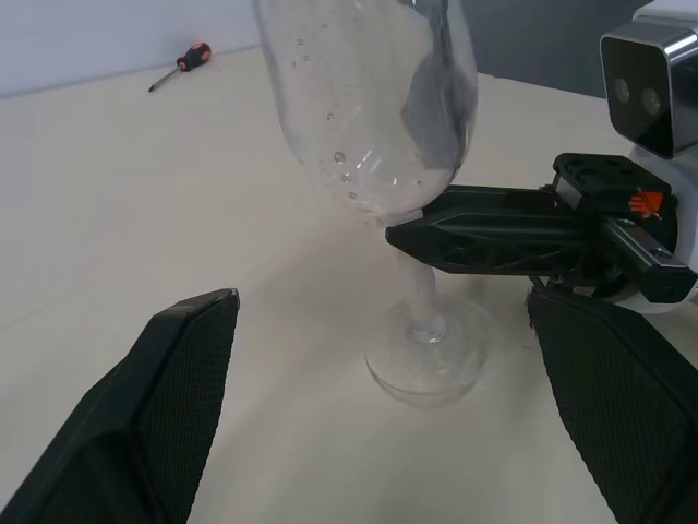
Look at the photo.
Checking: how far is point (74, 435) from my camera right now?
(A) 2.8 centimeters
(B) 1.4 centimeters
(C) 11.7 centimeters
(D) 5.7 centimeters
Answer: D
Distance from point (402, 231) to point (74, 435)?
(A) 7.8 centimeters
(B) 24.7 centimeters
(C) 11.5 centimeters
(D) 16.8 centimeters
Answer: C
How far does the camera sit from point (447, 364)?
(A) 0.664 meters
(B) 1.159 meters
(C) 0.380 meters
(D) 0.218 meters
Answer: D
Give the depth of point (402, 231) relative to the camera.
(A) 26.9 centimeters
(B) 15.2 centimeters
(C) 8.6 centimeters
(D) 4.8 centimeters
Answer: B
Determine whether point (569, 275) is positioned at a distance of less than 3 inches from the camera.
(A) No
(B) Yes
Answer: A
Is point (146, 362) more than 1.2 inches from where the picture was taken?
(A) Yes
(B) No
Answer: A
